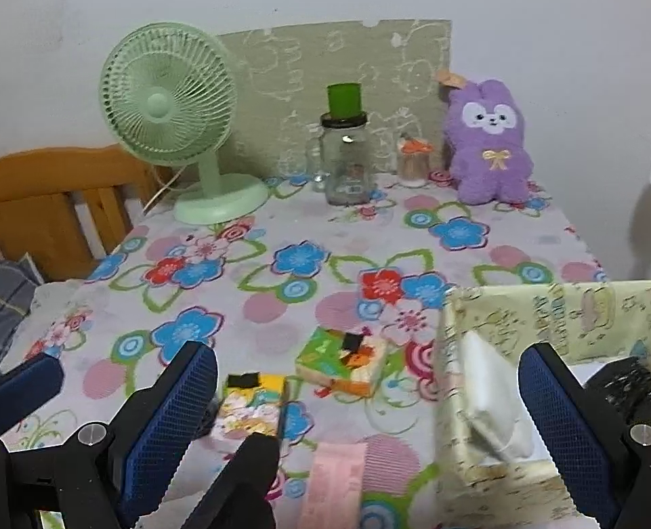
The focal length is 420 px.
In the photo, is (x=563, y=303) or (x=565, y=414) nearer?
(x=565, y=414)

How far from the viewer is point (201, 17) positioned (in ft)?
2.120

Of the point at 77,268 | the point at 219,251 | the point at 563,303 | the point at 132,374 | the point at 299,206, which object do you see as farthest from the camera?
the point at 77,268

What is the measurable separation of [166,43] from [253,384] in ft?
1.453

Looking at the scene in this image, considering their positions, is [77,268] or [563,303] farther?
[77,268]

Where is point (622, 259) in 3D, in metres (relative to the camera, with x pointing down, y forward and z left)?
(0.001, 0.818, -0.709)

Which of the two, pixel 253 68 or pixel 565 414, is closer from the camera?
pixel 565 414

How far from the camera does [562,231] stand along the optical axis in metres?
0.536

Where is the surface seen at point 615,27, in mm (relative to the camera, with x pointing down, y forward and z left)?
(-441, 547, -537)

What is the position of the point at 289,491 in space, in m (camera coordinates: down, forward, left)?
(0.173, 0.284, 0.031)

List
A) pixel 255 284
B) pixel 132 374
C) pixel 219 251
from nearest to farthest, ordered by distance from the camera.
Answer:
pixel 132 374 → pixel 255 284 → pixel 219 251

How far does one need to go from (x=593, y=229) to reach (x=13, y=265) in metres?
1.462

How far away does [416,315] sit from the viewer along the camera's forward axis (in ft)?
1.425

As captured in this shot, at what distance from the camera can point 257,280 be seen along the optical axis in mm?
521

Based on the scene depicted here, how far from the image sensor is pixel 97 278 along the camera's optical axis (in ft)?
1.833

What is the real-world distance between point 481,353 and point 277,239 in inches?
15.51

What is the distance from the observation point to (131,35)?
1.542 ft

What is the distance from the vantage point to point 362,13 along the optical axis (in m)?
0.622

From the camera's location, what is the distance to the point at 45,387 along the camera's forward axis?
0.135 meters

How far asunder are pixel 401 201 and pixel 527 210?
8.10 inches

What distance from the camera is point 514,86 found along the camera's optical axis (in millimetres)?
653

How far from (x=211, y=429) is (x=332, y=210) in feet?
1.359

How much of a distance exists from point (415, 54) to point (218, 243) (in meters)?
0.461
